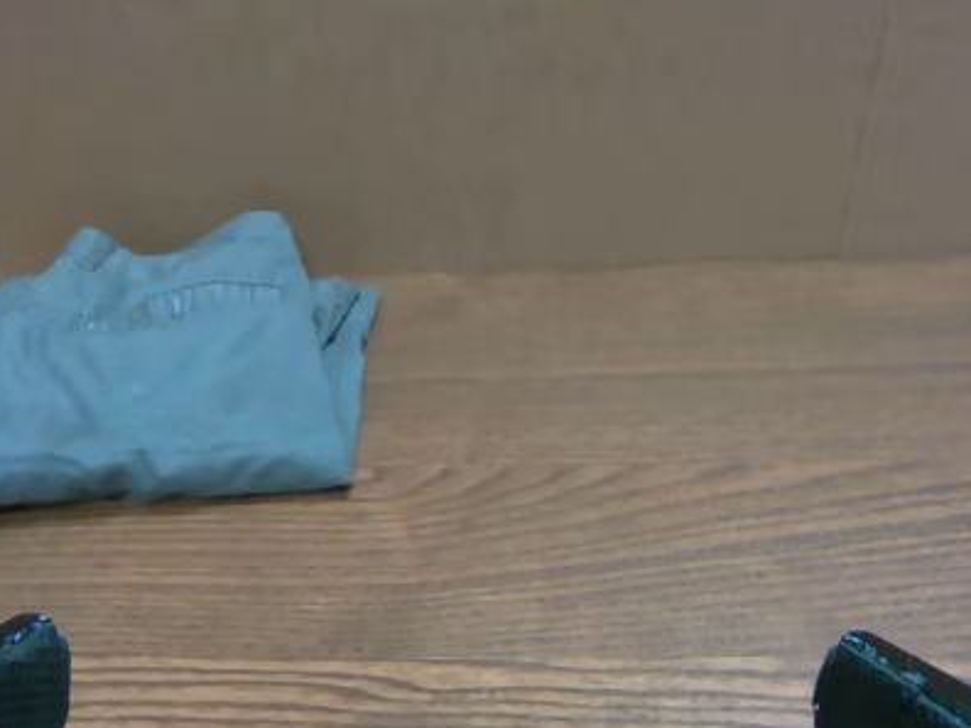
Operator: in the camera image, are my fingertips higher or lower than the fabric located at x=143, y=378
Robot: lower
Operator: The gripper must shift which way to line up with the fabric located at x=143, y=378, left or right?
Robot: left
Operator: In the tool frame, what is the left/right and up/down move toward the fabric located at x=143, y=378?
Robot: 16.8 cm to the left / 11.8 cm down
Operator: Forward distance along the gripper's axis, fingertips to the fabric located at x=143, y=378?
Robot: 32.2 cm
